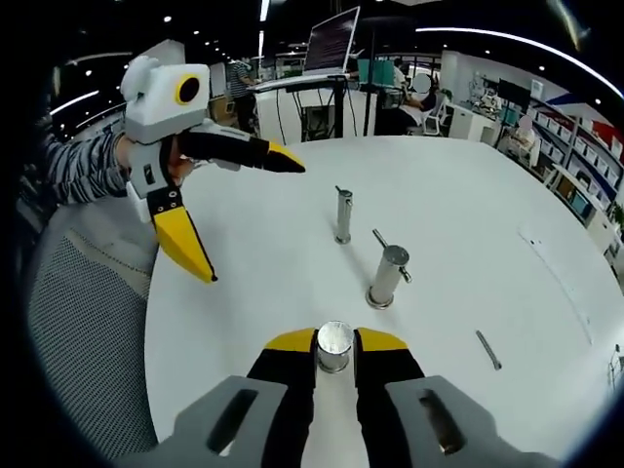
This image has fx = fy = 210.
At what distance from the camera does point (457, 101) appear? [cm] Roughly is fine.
340
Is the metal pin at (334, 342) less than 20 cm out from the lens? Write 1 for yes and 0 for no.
1
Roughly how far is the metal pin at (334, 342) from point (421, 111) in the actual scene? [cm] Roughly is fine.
262
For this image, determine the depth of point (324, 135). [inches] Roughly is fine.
91
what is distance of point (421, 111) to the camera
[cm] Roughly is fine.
189
